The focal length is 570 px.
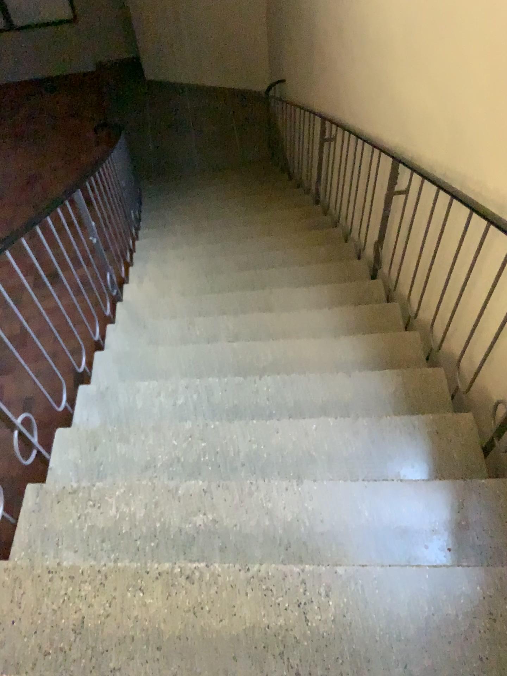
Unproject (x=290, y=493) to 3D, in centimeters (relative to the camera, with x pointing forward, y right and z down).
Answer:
(190, 13, 55)

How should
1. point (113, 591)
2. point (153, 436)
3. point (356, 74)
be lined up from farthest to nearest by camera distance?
point (356, 74) > point (153, 436) > point (113, 591)

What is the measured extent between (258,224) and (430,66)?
2342mm

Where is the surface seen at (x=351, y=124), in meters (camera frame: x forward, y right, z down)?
(3.94, 0.69, -1.44)

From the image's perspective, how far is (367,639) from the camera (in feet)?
4.77

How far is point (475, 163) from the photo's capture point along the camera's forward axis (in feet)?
7.32

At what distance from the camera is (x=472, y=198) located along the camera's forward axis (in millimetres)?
2312

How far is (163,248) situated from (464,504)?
307 centimetres

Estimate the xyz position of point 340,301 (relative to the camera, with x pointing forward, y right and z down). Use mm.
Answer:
(3273, 511, -174)

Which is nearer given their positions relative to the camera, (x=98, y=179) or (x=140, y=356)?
(x=140, y=356)

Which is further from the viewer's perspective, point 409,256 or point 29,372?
point 409,256

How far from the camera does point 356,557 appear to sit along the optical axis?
164cm

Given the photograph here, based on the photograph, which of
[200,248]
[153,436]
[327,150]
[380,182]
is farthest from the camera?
[327,150]

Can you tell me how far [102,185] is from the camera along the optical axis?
3533 mm

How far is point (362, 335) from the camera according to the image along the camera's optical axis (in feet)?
9.49

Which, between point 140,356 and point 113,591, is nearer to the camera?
point 113,591

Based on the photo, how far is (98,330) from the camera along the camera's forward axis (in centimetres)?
300

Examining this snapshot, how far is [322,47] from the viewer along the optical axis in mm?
4457

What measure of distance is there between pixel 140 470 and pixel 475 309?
1.50 m

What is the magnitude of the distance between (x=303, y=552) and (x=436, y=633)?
40 centimetres

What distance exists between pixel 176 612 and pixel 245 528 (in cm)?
33

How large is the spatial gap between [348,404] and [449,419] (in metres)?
0.40

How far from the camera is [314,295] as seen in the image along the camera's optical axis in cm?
338
